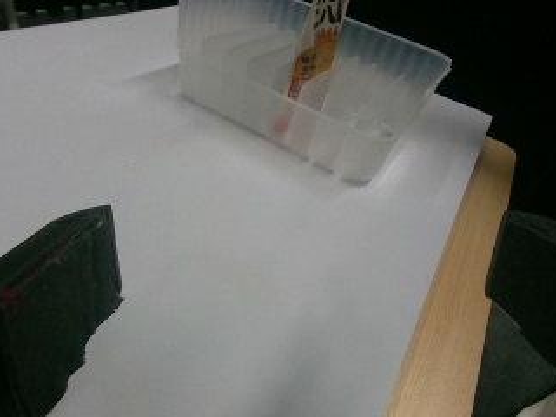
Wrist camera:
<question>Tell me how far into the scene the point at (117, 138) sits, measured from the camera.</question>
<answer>0.305 m</answer>
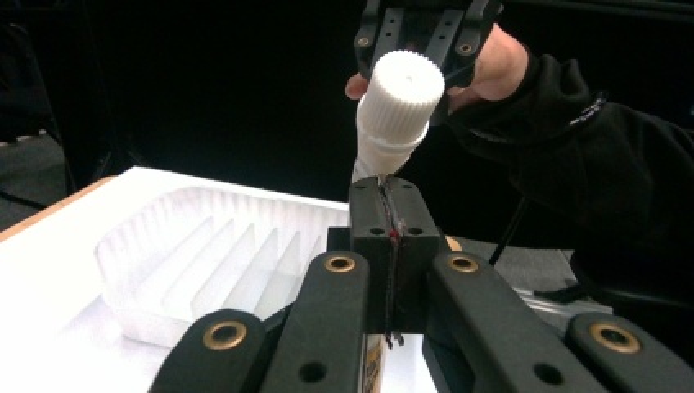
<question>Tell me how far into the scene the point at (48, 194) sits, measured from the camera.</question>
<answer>1.616 m</answer>
